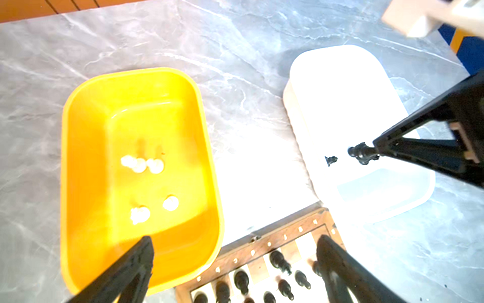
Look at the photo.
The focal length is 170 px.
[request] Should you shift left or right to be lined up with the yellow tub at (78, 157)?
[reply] left
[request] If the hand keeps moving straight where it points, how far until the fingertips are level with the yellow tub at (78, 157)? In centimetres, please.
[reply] approx. 12.2 cm
